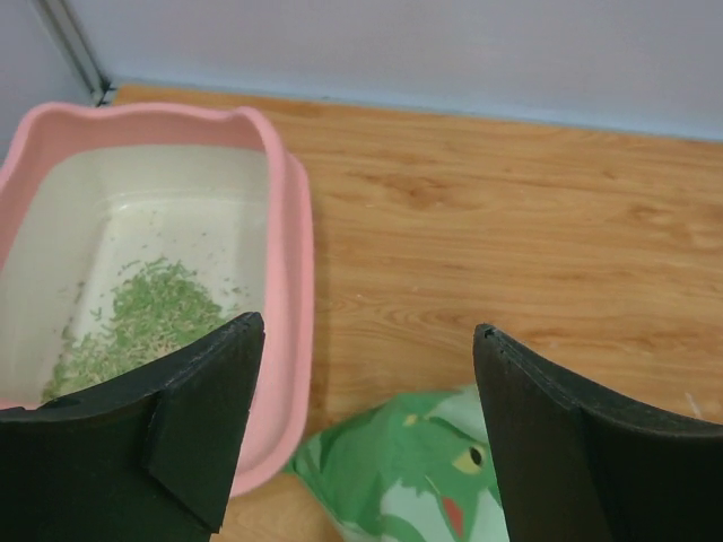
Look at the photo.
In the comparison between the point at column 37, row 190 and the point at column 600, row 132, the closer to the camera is the point at column 37, row 190.
